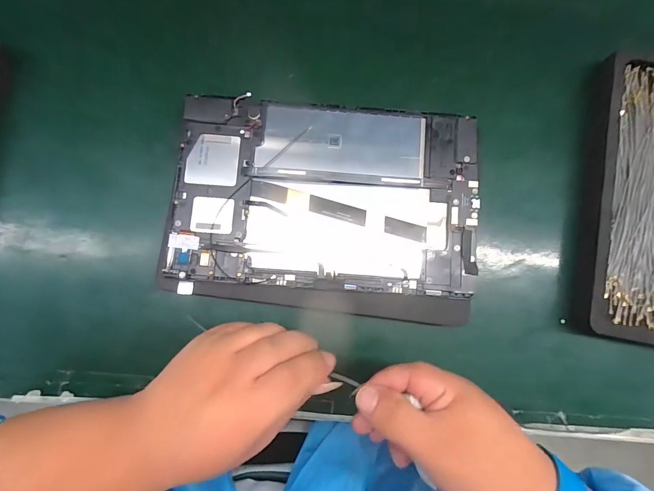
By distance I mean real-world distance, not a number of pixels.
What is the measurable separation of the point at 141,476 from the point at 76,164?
9.46 inches

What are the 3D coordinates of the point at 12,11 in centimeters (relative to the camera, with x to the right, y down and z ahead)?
(-26.4, -19.6, 28.1)

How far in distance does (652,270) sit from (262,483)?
346 mm

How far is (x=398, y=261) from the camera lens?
0.869 ft

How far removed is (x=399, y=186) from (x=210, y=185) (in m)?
0.15

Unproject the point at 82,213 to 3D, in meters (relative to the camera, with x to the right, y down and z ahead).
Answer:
(-0.202, -0.027, 0.278)

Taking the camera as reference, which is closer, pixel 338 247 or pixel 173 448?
pixel 173 448

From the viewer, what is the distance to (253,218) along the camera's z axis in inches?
10.50

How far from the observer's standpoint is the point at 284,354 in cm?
19.3

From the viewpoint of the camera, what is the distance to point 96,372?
271 millimetres

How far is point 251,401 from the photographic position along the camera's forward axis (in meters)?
0.17

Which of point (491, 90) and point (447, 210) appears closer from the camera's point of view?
point (447, 210)

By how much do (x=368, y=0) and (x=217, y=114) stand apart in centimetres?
19.1

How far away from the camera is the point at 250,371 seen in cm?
18.2

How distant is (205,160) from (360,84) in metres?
0.16

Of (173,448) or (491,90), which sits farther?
(491,90)

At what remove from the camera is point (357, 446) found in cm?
27.4

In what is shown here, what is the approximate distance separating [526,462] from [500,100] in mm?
286

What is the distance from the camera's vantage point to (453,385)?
19.8 centimetres

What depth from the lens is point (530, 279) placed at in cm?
28.7

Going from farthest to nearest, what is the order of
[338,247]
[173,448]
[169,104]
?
[169,104]
[338,247]
[173,448]

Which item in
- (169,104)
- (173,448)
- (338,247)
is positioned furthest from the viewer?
(169,104)

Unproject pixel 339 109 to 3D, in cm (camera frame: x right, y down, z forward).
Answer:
(1.1, -11.3, 27.9)
